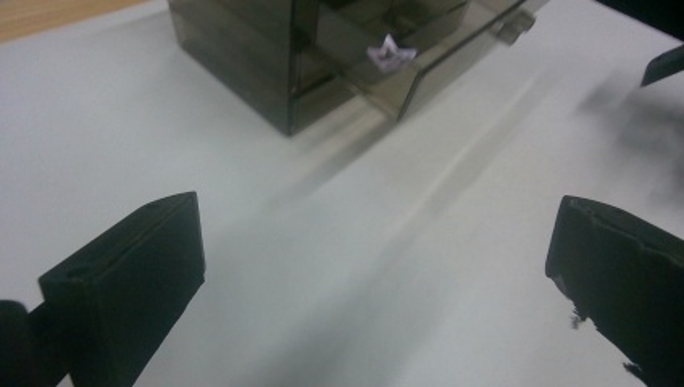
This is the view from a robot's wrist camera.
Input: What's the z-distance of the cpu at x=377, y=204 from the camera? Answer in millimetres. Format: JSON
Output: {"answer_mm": null}
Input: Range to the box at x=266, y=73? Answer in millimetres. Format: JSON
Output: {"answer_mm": 219}
